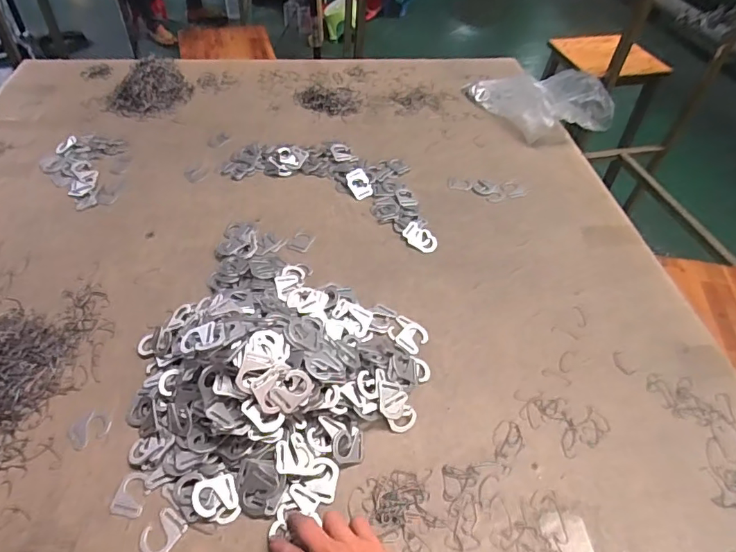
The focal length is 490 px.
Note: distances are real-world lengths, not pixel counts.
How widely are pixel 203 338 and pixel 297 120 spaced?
63.6 centimetres

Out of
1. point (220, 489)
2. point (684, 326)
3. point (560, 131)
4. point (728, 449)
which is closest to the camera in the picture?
point (220, 489)

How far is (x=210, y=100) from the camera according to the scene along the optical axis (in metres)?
1.05

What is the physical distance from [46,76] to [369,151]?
30.62 inches

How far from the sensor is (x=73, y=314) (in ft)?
2.13

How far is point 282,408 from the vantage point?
51.8cm

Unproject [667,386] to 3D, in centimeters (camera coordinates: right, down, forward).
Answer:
(37.8, 14.0, 64.1)

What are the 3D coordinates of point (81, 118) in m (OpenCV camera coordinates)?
(-0.595, -0.326, 0.974)

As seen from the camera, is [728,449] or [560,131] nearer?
[728,449]

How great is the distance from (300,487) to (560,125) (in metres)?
0.88

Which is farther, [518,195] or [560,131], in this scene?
[560,131]

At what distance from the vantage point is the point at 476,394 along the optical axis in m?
0.61

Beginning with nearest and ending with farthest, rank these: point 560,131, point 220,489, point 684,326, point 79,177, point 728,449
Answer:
point 220,489, point 728,449, point 684,326, point 79,177, point 560,131

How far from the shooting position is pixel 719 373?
654 millimetres

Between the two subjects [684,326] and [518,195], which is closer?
[684,326]

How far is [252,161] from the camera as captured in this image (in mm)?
898

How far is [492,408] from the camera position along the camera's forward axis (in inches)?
23.84

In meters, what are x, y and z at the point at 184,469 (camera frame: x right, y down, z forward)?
(-0.198, 0.207, 0.511)

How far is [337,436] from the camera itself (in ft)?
1.76

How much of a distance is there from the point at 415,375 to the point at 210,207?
17.86 inches

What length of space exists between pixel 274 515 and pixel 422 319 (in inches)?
12.61

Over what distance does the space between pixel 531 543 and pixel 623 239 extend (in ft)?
1.70

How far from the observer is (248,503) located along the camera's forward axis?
0.50 m
